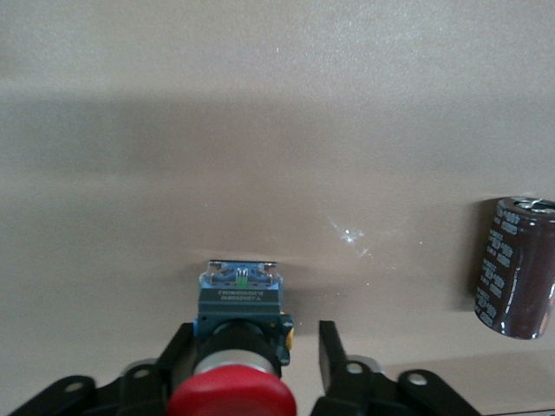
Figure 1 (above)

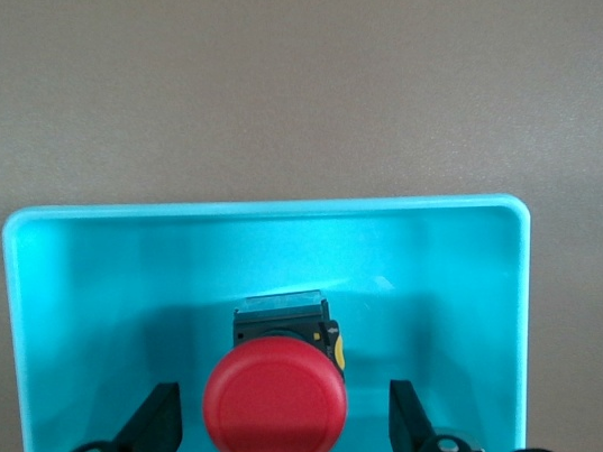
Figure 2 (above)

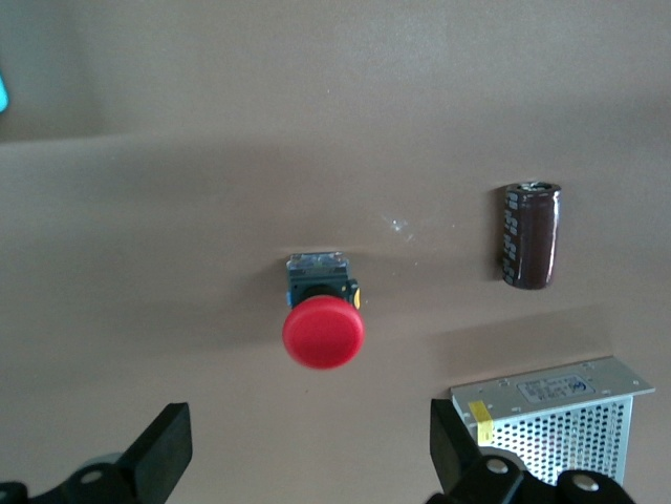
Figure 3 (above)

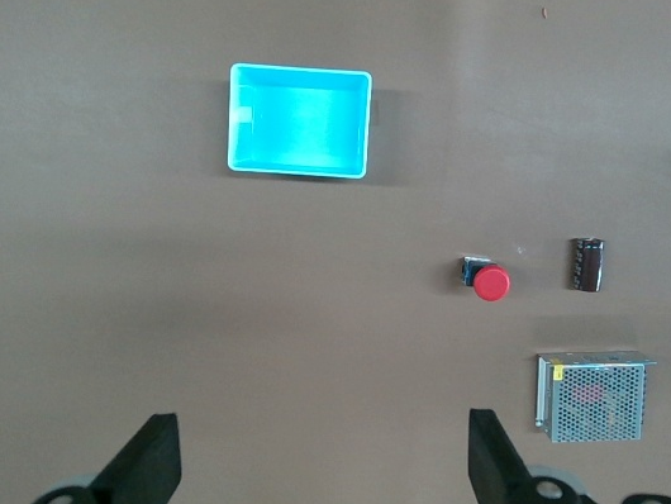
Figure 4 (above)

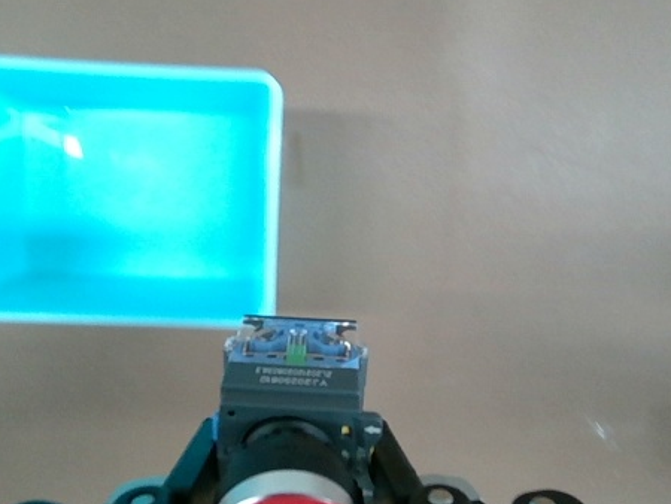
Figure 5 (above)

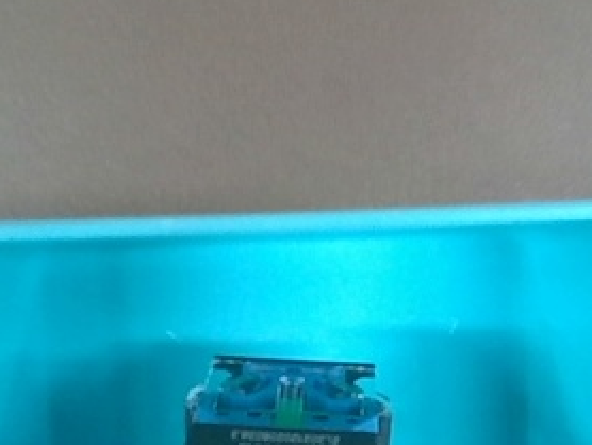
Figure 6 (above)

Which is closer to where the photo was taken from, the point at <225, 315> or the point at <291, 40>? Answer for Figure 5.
The point at <225, 315>.
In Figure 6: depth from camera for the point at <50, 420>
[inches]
8.5in.
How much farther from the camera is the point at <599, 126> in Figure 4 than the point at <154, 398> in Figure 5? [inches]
9.3in.
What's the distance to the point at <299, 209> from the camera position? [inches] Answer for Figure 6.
8.4in.
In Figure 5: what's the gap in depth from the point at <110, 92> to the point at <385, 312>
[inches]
2.2in.
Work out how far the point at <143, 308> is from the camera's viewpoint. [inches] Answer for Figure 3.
10.1in.
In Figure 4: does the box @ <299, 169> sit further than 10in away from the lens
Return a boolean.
True
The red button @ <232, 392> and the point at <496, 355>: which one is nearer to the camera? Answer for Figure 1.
The red button @ <232, 392>.
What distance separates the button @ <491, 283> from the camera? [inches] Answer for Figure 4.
20.4in.
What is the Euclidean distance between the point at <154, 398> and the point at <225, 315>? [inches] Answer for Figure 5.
3.8in.
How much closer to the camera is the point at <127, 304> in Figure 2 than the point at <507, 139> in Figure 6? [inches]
1.1in.
